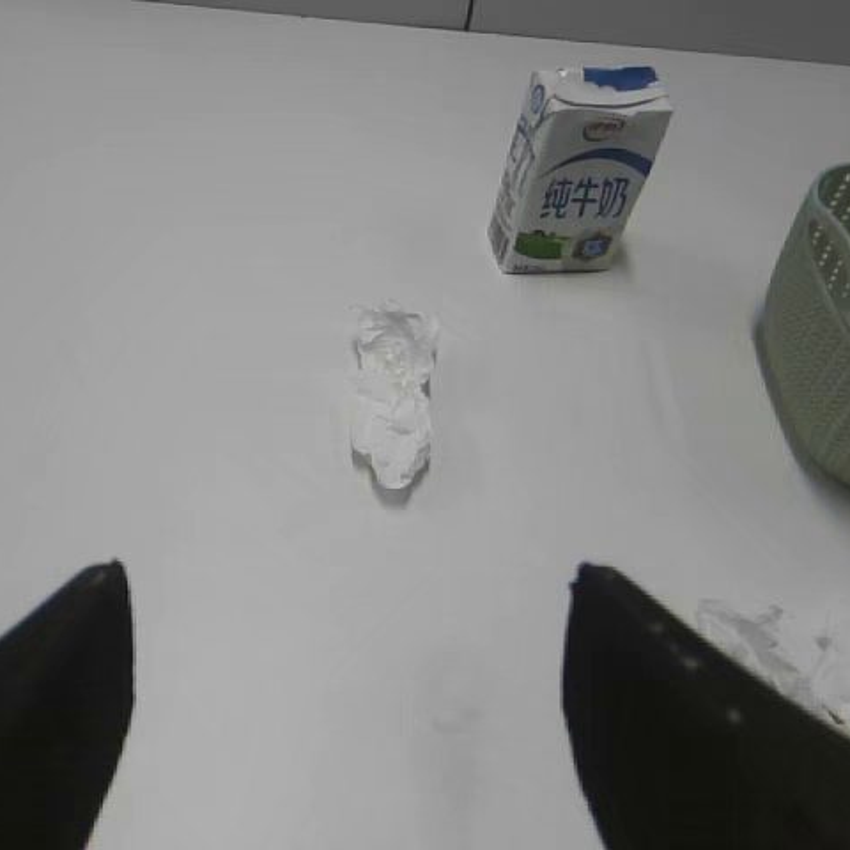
* **end effector to the basket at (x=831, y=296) axial (centimeters):** 28
* **the basket L/R of the jaws:** right
